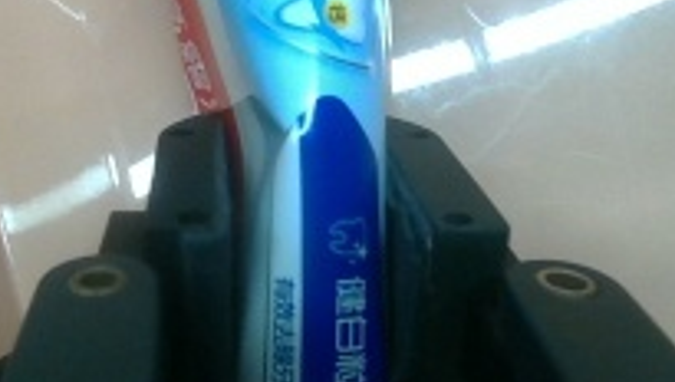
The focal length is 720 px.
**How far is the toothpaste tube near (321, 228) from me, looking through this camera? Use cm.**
8.5 centimeters.

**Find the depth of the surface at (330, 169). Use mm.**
86 millimeters.

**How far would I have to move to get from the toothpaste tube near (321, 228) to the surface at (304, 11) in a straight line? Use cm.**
2.6 centimeters.

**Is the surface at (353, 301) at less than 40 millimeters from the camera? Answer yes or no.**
No.

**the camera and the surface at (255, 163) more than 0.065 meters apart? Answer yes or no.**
Yes.

